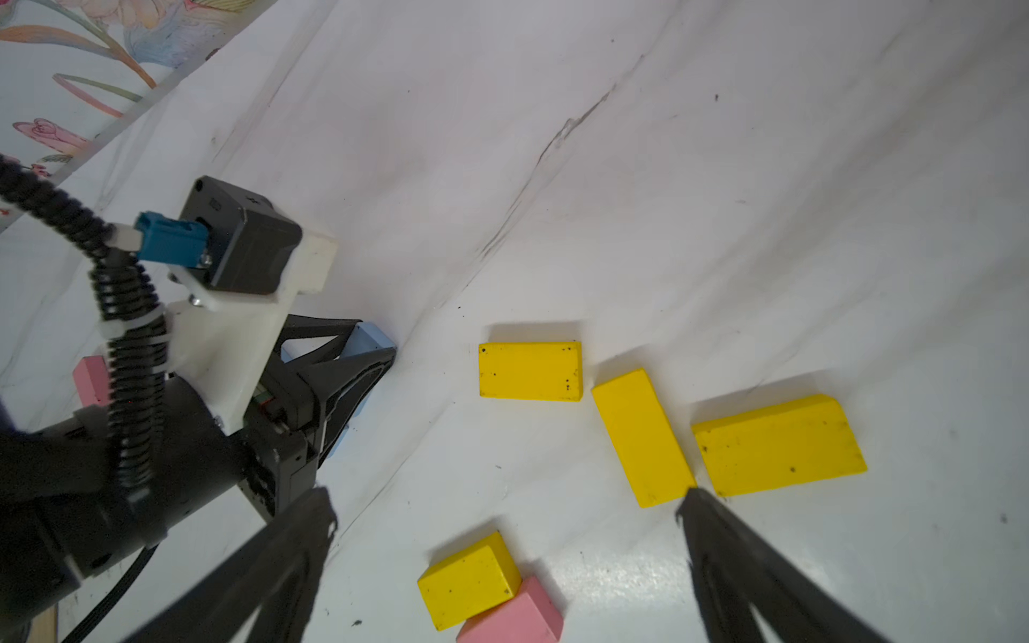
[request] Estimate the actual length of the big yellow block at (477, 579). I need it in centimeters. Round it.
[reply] Approximately 6 cm.
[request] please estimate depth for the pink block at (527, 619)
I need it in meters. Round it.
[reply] Maybe 0.20 m.
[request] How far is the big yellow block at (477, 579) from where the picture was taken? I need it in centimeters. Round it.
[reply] It's roughly 22 cm from the lens.
